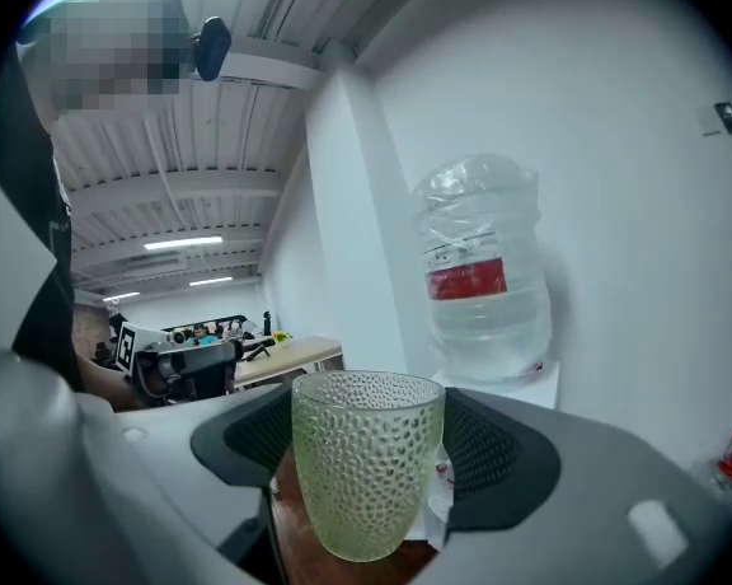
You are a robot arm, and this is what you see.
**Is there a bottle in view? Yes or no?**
Yes

